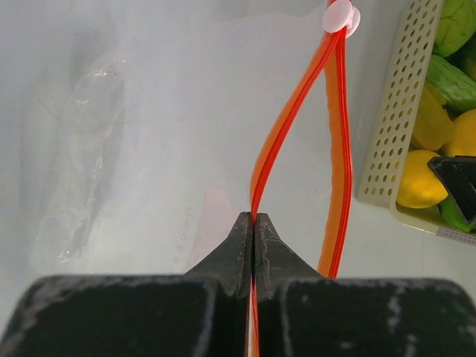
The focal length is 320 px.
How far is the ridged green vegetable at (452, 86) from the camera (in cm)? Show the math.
Real span: about 3.5 cm
Endpoints: (445, 96), (463, 72)
Span in the image = sqrt((463 - 445)^2 + (96 - 72)^2) = 30 px
Depth = focal length * real span / span in the image = 320 * 3.5 / 30 = 37.3 cm
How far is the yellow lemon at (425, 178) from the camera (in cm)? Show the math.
Real span: about 6.7 cm
Endpoints: (419, 207), (432, 152)
Span in the image = sqrt((432 - 419)^2 + (207 - 152)^2) = 57 px
Depth = focal length * real span / span in the image = 320 * 6.7 / 57 = 37.6 cm
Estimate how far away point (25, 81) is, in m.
0.31
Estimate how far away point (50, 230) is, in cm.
31.8
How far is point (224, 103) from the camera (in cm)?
36.0
